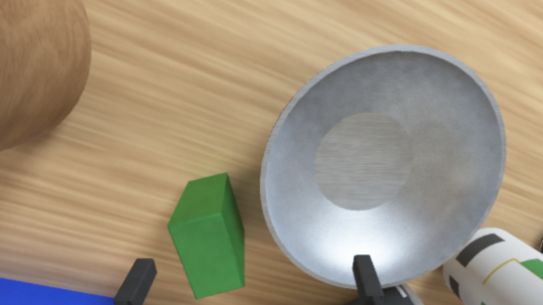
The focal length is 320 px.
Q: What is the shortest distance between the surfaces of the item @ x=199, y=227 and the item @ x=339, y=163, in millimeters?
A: Around 15 millimeters.
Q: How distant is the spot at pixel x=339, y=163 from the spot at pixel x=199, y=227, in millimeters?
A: Around 86 millimeters.
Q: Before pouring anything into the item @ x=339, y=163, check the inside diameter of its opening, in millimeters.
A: Around 116 millimeters.
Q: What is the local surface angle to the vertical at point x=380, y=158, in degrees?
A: Around 90°.
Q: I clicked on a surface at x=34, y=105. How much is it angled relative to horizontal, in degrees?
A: Around 90°.
